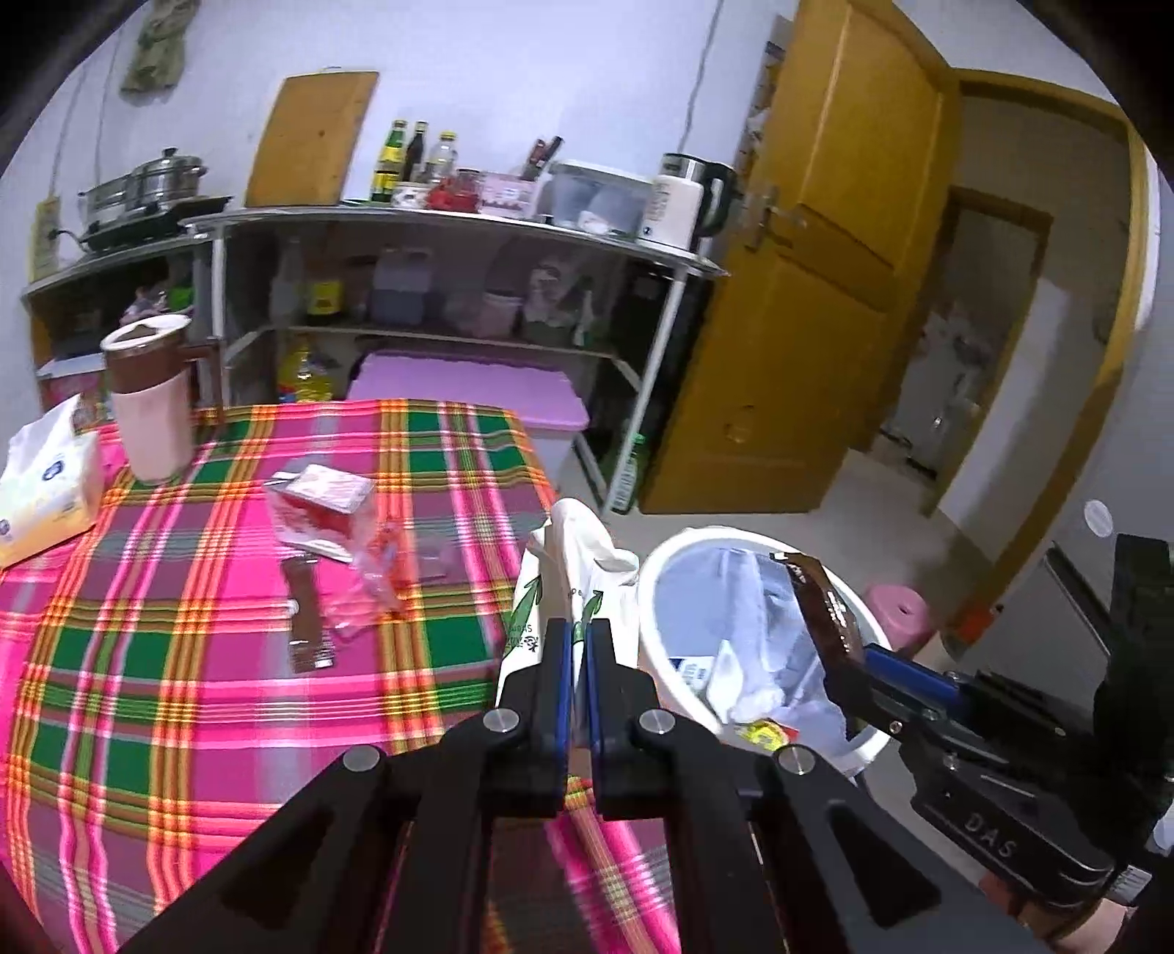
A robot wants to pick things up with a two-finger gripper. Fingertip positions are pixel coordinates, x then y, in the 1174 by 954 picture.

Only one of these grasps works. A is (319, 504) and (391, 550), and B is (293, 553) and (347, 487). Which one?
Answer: B

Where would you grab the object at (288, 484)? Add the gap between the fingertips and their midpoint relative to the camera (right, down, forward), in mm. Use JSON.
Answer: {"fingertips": [[263, 525], [384, 518]], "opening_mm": 90, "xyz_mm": [-177, 6, 272]}

